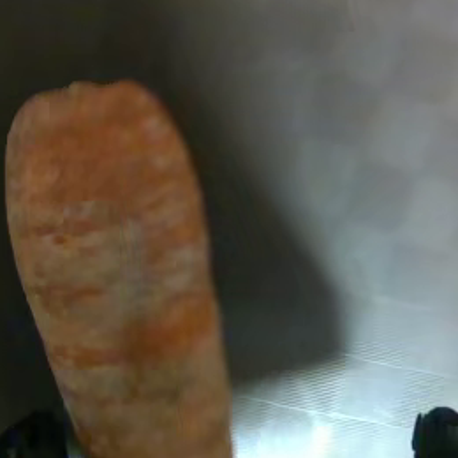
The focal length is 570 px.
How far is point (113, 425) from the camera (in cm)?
8.0
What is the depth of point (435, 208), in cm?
11.0
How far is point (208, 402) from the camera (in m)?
0.085
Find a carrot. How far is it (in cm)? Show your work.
Position in the image: (110, 235)
Edges: (43, 336), (217, 307)
Span in the image = sqrt((217 - 43)^2 + (336 - 307)^2) = 176 px
Real span: about 2.4 cm
Depth = focal length * real span / span in the image = 570 * 2.4 / 176 = 7.8 cm
